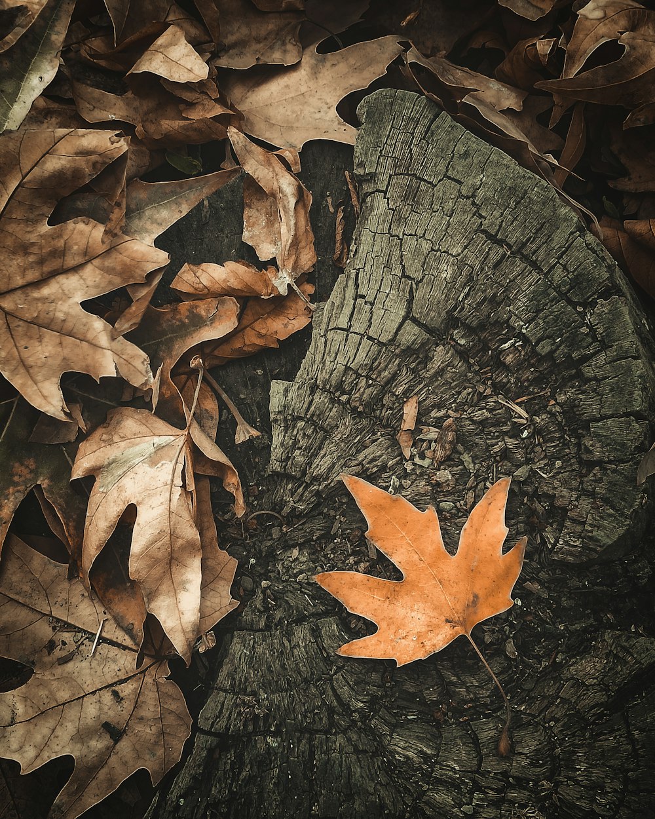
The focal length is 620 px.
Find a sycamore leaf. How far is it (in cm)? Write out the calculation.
Position in the image: (160, 513)
Opposite edges: (116, 409), (187, 660)
Span in pixels = sqrt((187 - 116)^2 + (660 - 409)^2) = 261 px
Physical span ≈ 11.2 cm
Depth = focal length * physical span / span in pixels = 620 * 11.2 / 261 = 26.6 cm
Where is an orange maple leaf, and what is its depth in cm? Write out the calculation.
Position in the image: (426, 575)
Opposite edges: (339, 648), (506, 527)
Span in pixels = sqrt((506 - 339)^2 + (648 - 527)^2) = 206 px
Physical span ≈ 8.6 cm
Depth = focal length * physical span / span in pixels = 620 * 8.6 / 206 = 25.9 cm
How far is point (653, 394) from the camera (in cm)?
24.7
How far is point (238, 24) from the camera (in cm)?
30.2
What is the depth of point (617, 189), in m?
0.306
